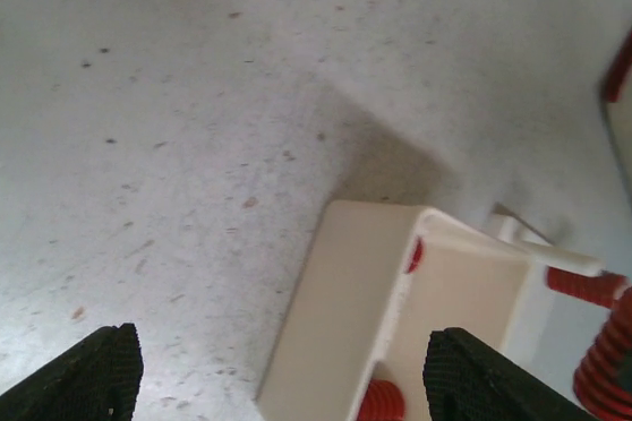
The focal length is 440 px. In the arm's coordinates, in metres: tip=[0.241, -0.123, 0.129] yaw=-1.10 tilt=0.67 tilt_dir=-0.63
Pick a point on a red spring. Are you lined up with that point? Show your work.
Red spring: at (382, 412)
Going straight down, the gripper lands at: (130, 237)
Error right in the image ≈ 0.123 m
Error up in the image ≈ -0.113 m
Image right, in the arm's axes = (cos(yaw), sin(yaw)) = (cos(-1.10), sin(-1.10)) = (0.454, -0.891)
Image up, in the arm's axes = (-sin(yaw), cos(yaw)) = (0.891, 0.454)
Move = error right × image right + error up × image up = 0.123 × (0.454, -0.891) + (-0.113) × (0.891, 0.454) = (-0.045, -0.161) m
Goal = tip + move = (0.241, -0.123) + (-0.045, -0.161) = (0.196, -0.284) m
Distance to move = √((-0.045)² + (-0.161)²) = 0.167 m
Lined up (within 0.02 m)? 0.167 ≥ 0.02, so no
